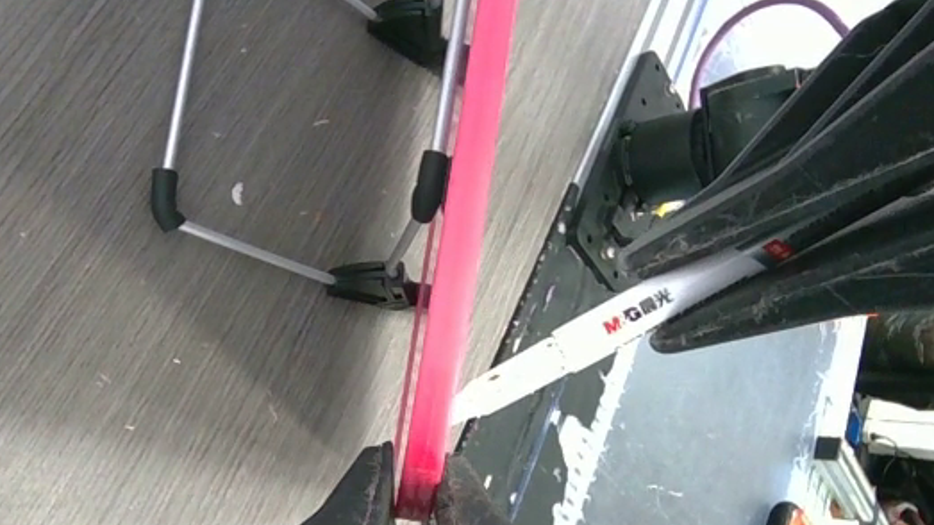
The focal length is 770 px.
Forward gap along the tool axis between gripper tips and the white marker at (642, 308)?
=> 29 mm from the fingertips.
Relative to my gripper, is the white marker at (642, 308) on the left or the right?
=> Right, no doubt.
